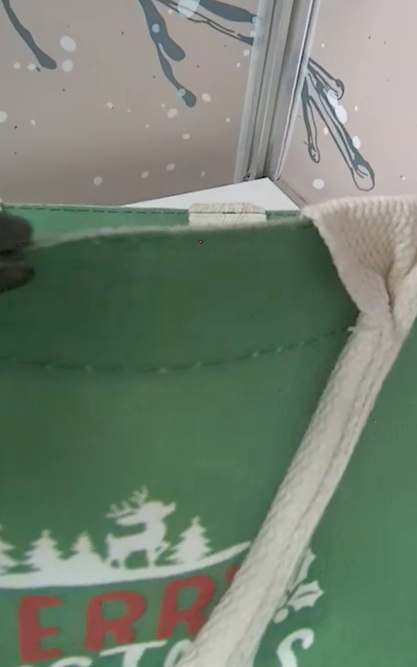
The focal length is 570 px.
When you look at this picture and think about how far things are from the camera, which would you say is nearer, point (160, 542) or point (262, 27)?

point (160, 542)

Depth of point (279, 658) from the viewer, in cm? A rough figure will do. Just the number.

17

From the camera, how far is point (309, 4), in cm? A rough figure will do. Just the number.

55

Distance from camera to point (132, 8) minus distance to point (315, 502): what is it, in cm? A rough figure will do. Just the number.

37

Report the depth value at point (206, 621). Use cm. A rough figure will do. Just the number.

16

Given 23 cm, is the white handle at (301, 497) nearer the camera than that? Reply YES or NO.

YES

